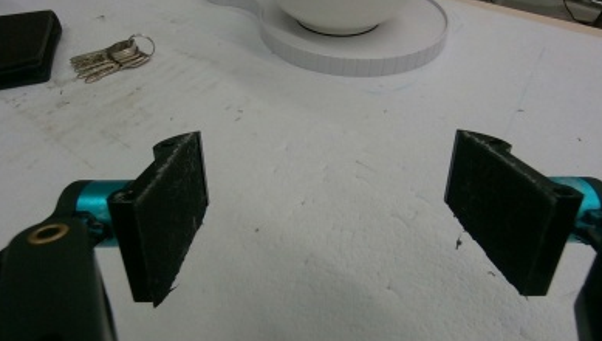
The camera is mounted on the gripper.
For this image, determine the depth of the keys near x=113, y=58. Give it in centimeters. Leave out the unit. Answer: 27.0
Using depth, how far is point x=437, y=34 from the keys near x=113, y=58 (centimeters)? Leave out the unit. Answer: 26.4
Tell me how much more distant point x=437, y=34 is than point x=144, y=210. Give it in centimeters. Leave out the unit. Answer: 20.2
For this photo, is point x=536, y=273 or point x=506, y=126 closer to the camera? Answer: point x=536, y=273
